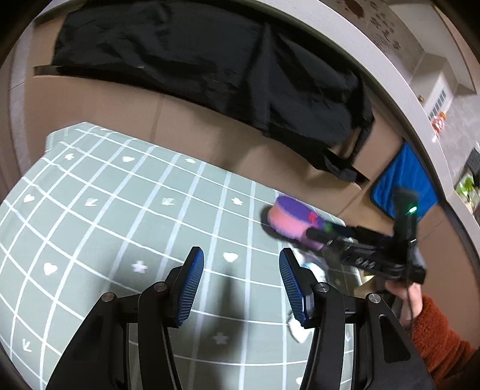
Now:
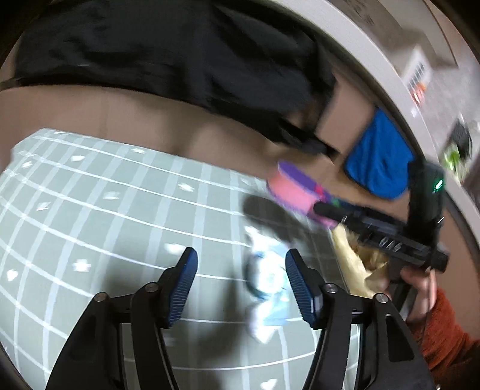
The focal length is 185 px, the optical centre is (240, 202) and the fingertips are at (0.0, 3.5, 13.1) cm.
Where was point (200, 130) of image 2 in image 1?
[252, 149]
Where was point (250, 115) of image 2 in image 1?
[299, 143]
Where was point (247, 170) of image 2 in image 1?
[287, 191]
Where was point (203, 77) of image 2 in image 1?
[264, 101]
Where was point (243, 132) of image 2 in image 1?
[291, 157]
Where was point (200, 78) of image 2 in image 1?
[261, 102]
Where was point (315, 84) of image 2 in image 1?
[355, 119]
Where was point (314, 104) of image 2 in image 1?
[353, 137]
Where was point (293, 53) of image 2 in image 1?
[341, 89]
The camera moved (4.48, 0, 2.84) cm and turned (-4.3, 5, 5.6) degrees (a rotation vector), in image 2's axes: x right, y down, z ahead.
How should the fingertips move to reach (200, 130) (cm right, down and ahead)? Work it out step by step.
Match in image 1: (252, 149)
Lens distortion: too large to triangulate
Estimated depth ≈ 26.9 cm
Right of the camera ≈ -6.2 cm
Down from the camera ≈ -11.3 cm
From the fingertips = (right, down, depth) − fingertips = (-6.2, -11.3, 26.9) − (0.0, 3.5, 13.1) = (-6.2, -14.8, 13.8) cm
Between the fingers? no
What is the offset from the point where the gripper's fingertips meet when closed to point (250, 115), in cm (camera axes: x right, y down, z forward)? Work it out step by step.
Match in image 1: (299, 143)
Lens distortion: too large to triangulate
Estimated depth ≈ 23.4 cm
Right of the camera ≈ 1.3 cm
Down from the camera ≈ -11.9 cm
From the fingertips = (right, down, depth) − fingertips = (1.3, -11.9, 23.4) − (0.0, 3.5, 13.1) = (1.3, -15.4, 10.3) cm
Between the fingers? no
